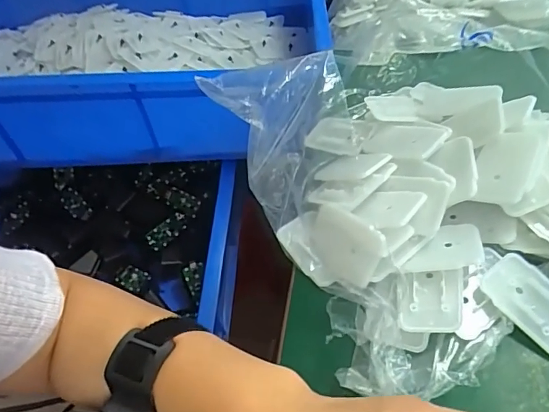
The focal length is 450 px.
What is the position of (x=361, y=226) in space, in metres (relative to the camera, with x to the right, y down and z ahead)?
(0.063, 0.014, 0.322)

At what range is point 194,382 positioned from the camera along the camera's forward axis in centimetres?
25.3

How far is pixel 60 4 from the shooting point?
2.600 ft

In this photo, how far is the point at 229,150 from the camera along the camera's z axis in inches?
23.55

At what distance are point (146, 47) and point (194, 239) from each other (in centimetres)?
28.4

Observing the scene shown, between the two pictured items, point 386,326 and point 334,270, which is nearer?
point 386,326

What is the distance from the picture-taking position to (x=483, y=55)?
0.40 meters

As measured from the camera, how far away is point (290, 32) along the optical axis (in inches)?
28.41

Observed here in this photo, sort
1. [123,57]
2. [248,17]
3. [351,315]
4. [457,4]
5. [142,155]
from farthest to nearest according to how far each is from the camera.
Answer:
1. [248,17]
2. [123,57]
3. [142,155]
4. [457,4]
5. [351,315]

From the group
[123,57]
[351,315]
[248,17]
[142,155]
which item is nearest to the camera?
[351,315]

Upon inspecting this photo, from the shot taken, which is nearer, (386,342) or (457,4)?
(386,342)

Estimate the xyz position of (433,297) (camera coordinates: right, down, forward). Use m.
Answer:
(0.108, 0.062, 0.300)

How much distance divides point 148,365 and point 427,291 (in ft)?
0.61

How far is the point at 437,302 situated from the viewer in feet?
0.97

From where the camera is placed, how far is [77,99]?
527mm

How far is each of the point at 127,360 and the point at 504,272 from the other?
25.1 cm

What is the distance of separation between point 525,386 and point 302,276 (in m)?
0.17

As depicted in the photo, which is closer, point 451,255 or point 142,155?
point 451,255

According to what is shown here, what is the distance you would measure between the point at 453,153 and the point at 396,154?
45 mm

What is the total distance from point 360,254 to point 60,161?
0.45 m

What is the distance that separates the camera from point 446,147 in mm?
362

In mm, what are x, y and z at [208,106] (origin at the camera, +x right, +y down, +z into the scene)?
(-75, -116, 531)

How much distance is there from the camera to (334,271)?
1.083 feet
